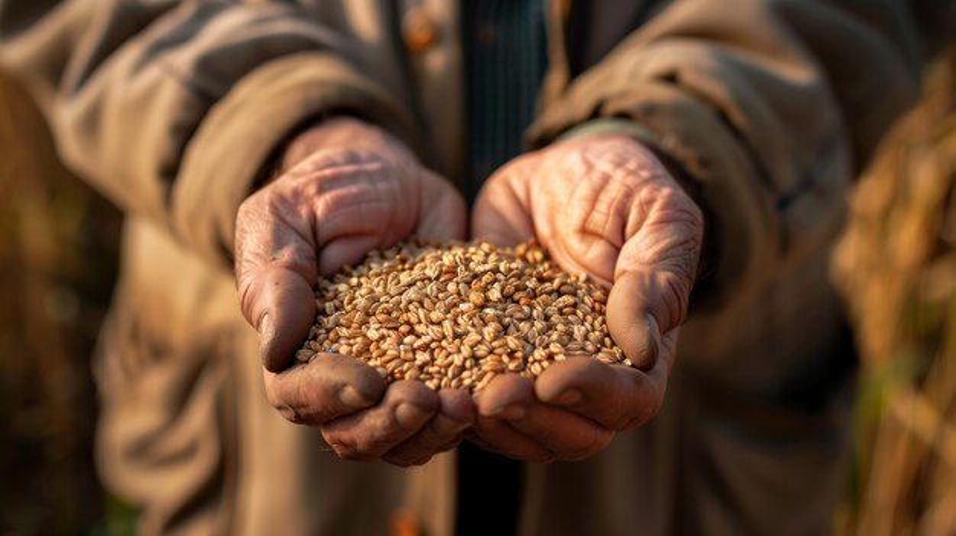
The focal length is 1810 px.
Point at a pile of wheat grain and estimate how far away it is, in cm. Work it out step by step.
Pixel: (458, 315)
Edges: (318, 315), (602, 315)
Size in pixels = 602 - 318 = 284 px
Actual size ≈ 11.5 cm
Distance = focal length * actual size / size in pixels = 1810 * 11.5 / 284 = 73.3 cm
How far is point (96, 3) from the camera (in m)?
0.927
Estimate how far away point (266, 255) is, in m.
0.705
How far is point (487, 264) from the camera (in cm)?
75.8
